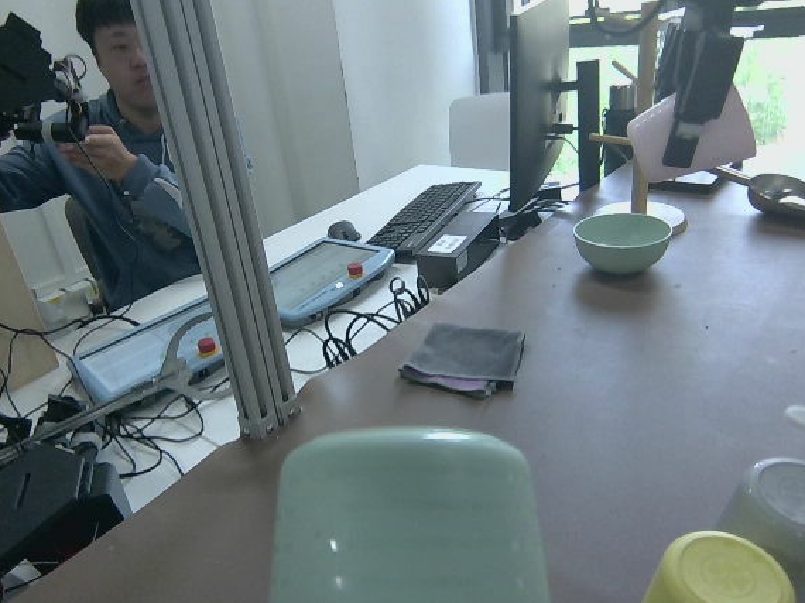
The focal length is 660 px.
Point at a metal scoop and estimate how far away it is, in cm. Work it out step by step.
Position in the image: (780, 194)
Endpoints: (758, 209), (764, 174)
Apparent size = sqrt((764 - 758)^2 + (209 - 174)^2) = 36 px
True size ≈ 6.5 cm
Distance from the camera = focal length * true size / apparent size = 660 * 6.5 / 36 = 119.2 cm
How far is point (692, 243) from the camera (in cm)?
127.7
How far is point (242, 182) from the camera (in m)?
0.640
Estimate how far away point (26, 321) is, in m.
1.100
